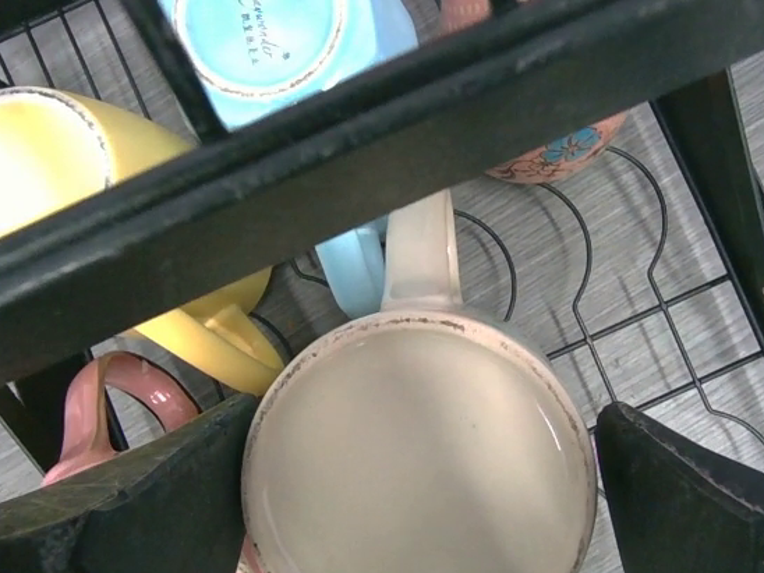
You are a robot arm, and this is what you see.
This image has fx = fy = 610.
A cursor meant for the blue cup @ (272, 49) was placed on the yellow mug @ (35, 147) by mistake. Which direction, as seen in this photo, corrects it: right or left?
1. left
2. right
2
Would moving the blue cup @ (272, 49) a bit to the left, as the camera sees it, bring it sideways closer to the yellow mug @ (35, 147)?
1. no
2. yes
2
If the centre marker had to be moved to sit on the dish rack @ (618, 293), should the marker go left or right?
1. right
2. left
1
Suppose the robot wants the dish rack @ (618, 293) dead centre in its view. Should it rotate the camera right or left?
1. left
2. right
2
